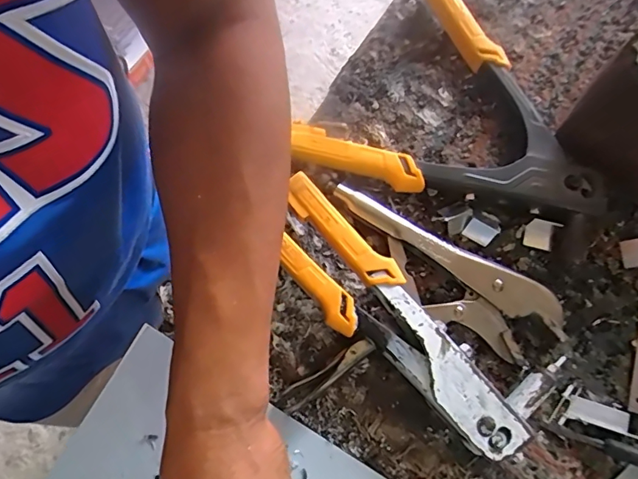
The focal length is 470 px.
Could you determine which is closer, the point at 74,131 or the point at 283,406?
the point at 74,131

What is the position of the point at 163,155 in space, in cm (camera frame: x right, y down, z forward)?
(-8.9, -4.8, 26.9)

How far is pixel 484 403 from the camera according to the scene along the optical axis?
0.32 meters

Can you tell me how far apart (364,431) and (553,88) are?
33.1 centimetres

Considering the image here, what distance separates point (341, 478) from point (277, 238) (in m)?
0.19

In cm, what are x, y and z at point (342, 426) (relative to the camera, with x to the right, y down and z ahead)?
(1.7, 13.9, 34.8)

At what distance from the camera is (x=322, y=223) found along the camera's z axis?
0.34 m

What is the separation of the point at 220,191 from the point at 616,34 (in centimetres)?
40.8

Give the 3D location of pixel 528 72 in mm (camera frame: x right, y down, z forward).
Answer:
(184, -147, 426)

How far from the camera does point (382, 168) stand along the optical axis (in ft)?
1.22

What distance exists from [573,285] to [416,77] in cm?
21.6

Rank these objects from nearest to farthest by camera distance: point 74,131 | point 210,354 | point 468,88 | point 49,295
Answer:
point 74,131
point 210,354
point 49,295
point 468,88

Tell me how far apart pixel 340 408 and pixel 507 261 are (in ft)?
0.57

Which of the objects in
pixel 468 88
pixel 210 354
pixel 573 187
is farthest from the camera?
pixel 468 88

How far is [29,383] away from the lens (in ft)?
1.51

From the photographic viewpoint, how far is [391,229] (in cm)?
36.9

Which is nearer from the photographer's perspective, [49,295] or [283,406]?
[49,295]

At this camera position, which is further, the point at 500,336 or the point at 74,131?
the point at 500,336

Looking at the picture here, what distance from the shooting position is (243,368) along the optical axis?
25.9 centimetres

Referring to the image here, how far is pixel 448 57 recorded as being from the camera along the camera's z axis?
16.82 inches

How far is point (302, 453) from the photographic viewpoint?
34.2 centimetres

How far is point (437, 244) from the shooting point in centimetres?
36.2

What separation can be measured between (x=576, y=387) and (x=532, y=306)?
70 mm
